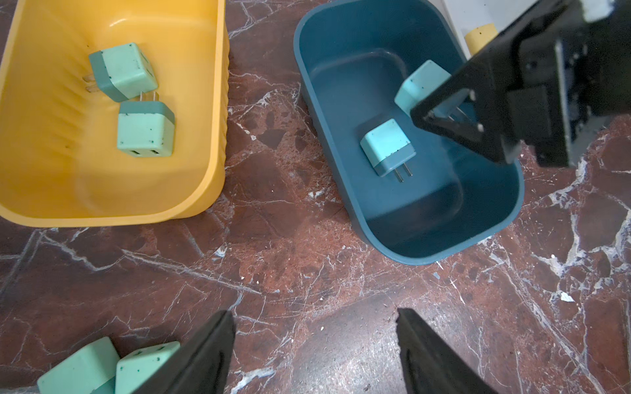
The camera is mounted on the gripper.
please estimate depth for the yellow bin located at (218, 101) 18 cm
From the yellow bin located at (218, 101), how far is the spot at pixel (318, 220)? 14 cm
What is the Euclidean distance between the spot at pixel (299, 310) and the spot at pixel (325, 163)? 15 cm
